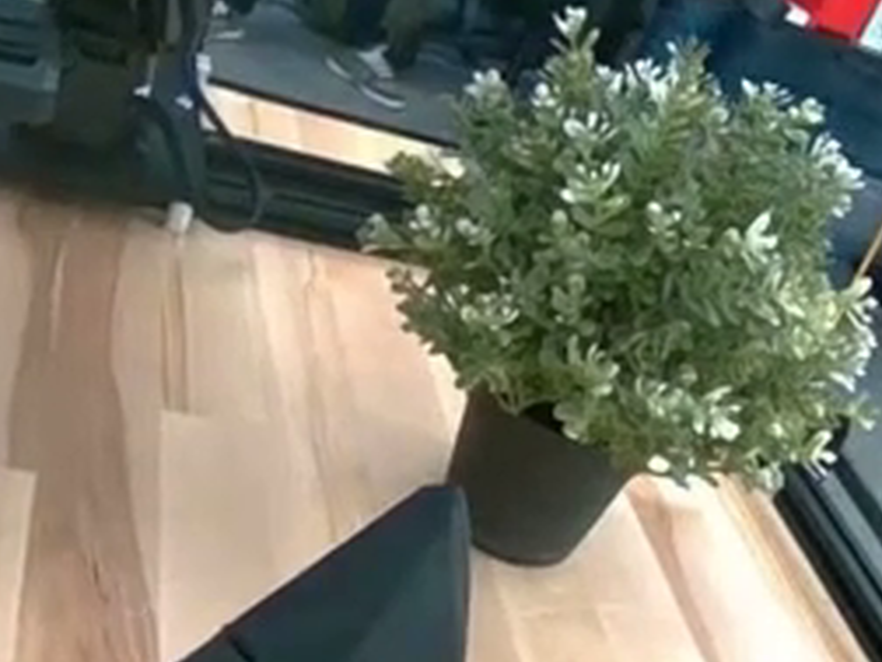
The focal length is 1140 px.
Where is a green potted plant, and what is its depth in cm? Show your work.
Position in the image: (631, 309)
Endpoints: (422, 336), (855, 187)
Size in pixels = √((855 − 422)² + (336 − 187)²) = 458 px
Actual size ≈ 17.0 cm
Depth = focal length × actual size ÷ size in pixels = 1140 × 17.0 ÷ 458 = 42.3 cm
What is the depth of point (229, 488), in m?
0.45
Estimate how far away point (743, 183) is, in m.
0.40
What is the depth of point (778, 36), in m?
2.53
